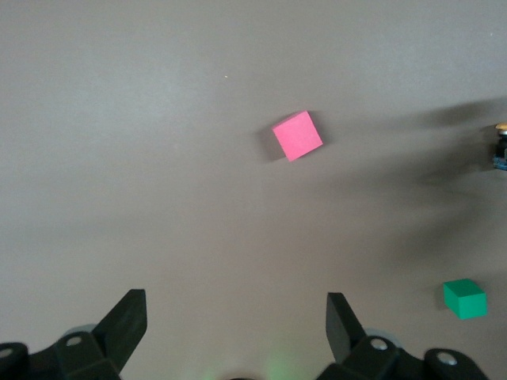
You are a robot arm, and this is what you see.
**Question:** in the cam frame, jaws up or down toward the pink cube
[A] up [B] down
**Answer:** [A] up

**Question:** Is the pink cube on the gripper's right or left side?
[A] right [B] left
**Answer:** [A] right

**Question:** How far is it, along the gripper's heading, from the fingertips to the pink cube?
[A] 63.4 cm [B] 32.8 cm [C] 8.8 cm [D] 16.9 cm
**Answer:** [B] 32.8 cm

